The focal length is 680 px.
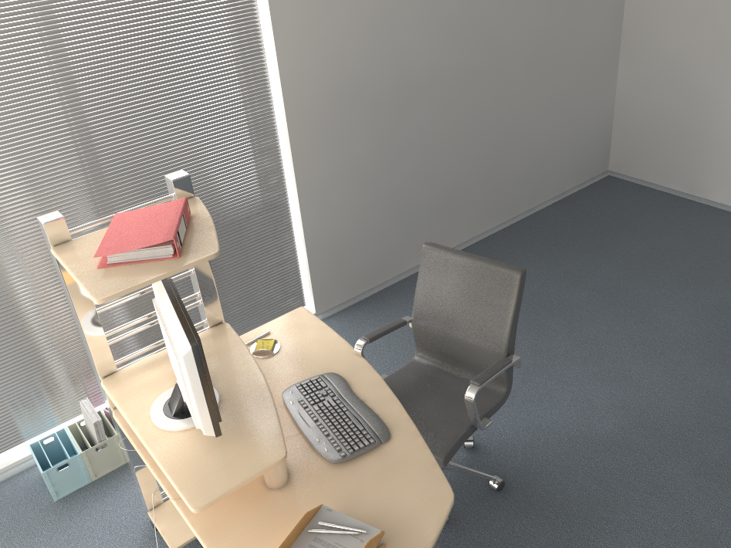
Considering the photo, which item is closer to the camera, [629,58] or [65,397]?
[65,397]

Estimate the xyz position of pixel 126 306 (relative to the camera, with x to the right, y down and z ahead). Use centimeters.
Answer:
(-127, 17, 364)

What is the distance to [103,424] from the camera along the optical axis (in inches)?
142

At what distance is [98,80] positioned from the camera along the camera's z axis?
3.13m

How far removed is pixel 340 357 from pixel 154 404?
78 centimetres

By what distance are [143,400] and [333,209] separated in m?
1.97

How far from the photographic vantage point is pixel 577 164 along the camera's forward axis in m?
5.62

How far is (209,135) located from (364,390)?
66.0 inches

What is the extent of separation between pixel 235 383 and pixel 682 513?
6.50ft

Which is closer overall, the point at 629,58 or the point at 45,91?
the point at 45,91

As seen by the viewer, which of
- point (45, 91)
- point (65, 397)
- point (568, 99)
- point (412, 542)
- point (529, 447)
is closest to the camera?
point (412, 542)

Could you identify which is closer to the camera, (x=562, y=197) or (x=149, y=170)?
(x=149, y=170)

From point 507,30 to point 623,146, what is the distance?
5.86ft

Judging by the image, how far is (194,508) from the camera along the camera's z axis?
207cm

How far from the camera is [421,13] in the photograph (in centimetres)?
405

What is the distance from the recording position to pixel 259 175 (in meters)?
3.85

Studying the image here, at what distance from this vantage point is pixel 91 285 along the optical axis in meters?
2.10

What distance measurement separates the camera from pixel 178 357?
7.01 feet

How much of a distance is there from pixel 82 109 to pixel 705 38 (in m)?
4.20

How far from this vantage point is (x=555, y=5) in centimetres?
475

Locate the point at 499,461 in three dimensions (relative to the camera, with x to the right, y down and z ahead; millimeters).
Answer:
(641, 897, 3274)

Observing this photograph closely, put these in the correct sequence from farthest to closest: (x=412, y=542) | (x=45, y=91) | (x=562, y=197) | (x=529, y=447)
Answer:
(x=562, y=197), (x=529, y=447), (x=45, y=91), (x=412, y=542)

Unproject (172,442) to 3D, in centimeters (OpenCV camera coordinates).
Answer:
(-65, 57, 232)
